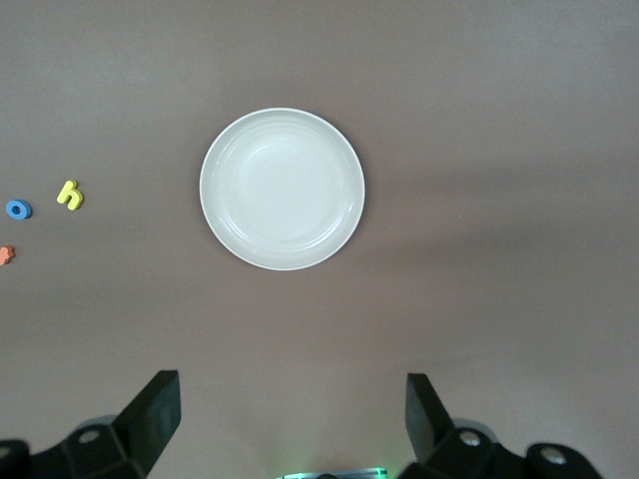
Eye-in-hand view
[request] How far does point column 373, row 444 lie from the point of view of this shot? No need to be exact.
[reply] 62cm.
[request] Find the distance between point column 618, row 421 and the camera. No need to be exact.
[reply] 61cm.
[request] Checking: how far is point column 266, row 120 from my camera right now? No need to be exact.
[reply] 45cm.
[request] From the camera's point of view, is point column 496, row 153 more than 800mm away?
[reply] No.
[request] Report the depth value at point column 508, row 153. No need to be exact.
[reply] 48cm.
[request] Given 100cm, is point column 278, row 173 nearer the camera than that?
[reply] Yes.
